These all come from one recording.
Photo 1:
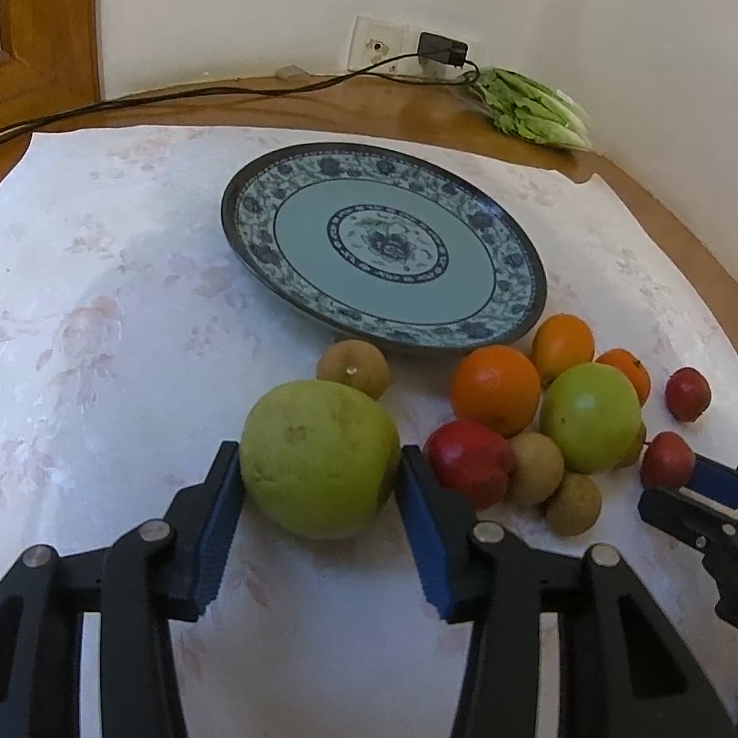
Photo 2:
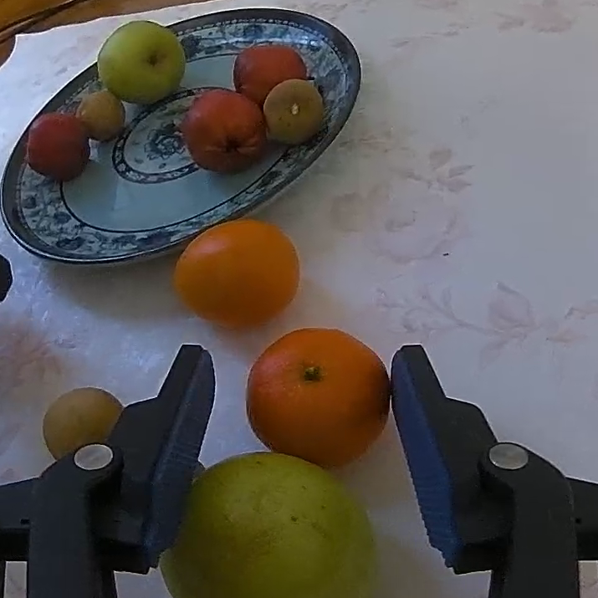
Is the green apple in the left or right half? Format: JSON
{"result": "left"}
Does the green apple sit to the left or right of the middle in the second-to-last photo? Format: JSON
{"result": "right"}
